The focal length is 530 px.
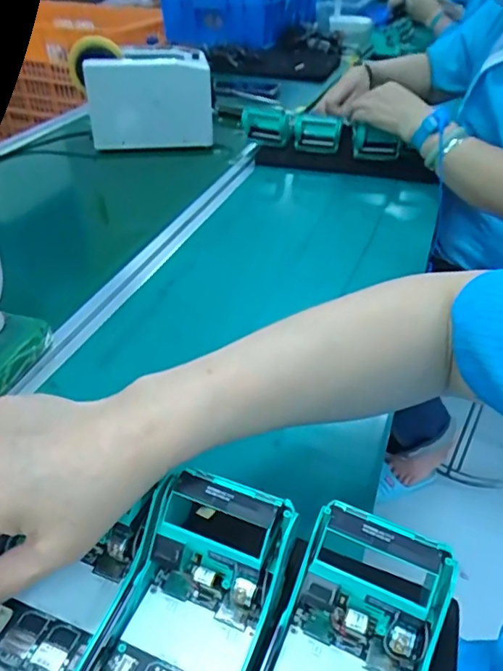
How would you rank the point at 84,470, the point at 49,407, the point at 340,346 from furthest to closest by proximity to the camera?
the point at 340,346 → the point at 49,407 → the point at 84,470

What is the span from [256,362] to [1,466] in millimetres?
142

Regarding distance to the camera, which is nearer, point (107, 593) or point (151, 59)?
point (107, 593)

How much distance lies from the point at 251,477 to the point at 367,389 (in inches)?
5.17

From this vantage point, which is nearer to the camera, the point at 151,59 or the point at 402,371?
the point at 402,371

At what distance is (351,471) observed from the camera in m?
0.42

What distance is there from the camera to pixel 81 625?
0.29 metres

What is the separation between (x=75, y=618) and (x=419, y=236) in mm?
713

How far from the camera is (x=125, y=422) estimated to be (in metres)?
0.28

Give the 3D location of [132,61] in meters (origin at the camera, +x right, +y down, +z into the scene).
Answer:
(-0.208, -0.479, 0.922)

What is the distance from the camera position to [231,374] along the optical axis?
301 mm

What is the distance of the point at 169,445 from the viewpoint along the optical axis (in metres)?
0.28

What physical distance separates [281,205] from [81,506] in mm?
711

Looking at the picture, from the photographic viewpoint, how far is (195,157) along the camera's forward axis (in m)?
1.00

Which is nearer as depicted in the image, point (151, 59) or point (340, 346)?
point (340, 346)

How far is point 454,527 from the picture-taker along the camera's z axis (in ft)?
3.87

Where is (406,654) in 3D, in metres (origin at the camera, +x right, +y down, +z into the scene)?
(0.080, 0.166, 0.274)

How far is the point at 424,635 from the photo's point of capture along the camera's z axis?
27.2 centimetres

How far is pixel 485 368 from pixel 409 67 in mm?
989

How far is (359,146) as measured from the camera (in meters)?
0.93

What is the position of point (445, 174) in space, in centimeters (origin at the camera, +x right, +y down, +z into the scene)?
(28.5, -23.6, 77.8)

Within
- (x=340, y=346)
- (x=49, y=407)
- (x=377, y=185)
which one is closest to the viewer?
(x=49, y=407)

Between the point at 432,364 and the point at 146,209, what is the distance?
926 mm
